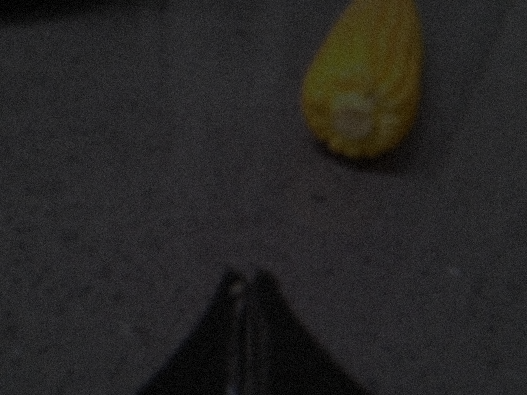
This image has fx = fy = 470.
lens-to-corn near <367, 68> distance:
19 centimetres
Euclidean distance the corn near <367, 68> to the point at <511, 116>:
12 centimetres
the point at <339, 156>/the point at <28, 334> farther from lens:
The point at <339, 156>
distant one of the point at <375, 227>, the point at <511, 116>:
The point at <511, 116>
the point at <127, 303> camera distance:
15 centimetres
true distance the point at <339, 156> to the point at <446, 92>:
10 centimetres
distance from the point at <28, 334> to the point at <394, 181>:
15 centimetres
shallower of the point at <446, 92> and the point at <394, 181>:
The point at <394, 181>
